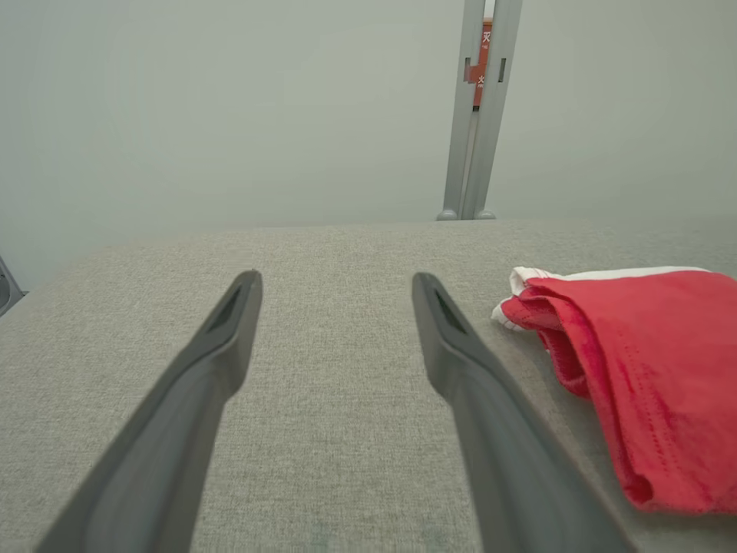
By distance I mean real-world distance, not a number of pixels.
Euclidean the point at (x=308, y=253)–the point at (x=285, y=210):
39.2 cm
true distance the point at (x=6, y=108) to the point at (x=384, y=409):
83.0 cm
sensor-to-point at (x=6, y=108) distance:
56.6 cm
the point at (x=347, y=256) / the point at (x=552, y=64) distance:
49.9 cm
